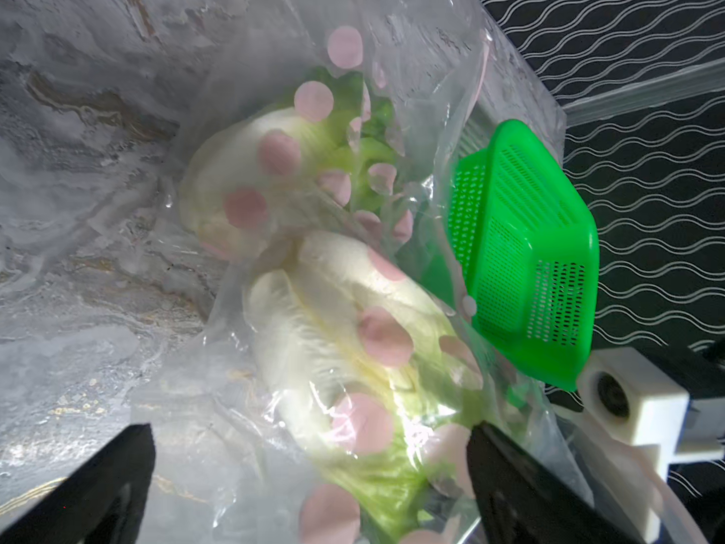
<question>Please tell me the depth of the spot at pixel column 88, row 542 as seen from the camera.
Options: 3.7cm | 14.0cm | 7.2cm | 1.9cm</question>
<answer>7.2cm</answer>
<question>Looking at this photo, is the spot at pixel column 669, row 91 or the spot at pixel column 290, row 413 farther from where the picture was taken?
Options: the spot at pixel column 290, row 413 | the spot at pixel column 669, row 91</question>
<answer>the spot at pixel column 669, row 91</answer>
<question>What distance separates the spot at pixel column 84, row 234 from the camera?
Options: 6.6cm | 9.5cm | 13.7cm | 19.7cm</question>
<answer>19.7cm</answer>
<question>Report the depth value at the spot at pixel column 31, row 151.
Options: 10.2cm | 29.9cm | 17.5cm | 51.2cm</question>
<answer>17.5cm</answer>
